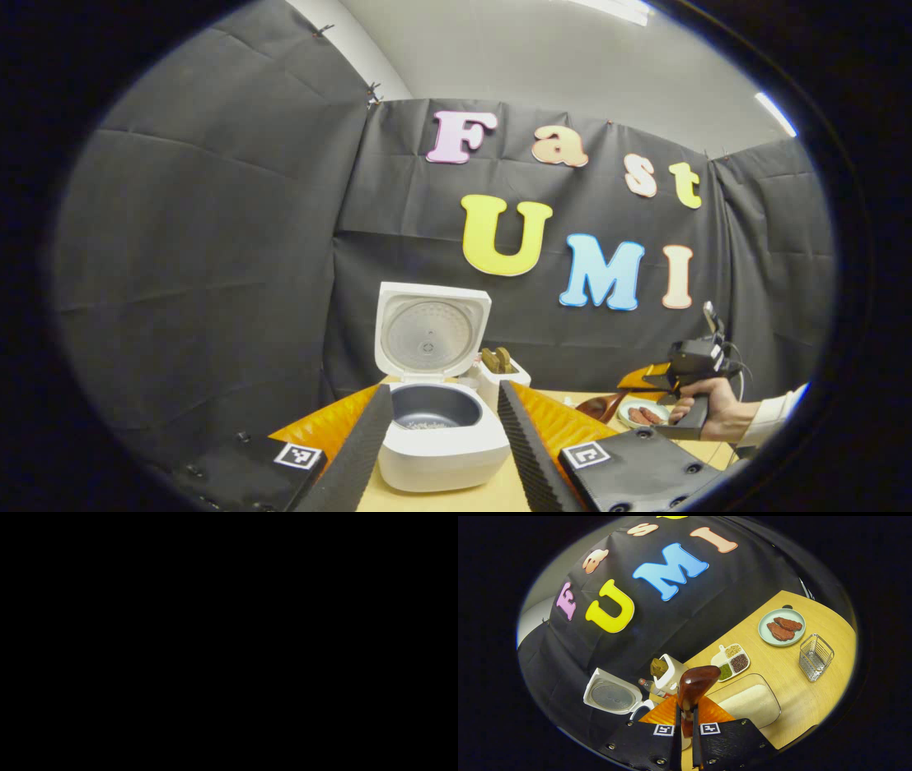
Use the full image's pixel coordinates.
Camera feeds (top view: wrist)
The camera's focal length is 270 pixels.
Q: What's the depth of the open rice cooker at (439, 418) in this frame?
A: 534mm
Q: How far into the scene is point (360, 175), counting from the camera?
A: 1113mm
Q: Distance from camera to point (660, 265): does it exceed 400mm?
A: yes
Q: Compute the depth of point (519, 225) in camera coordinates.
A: 1027mm
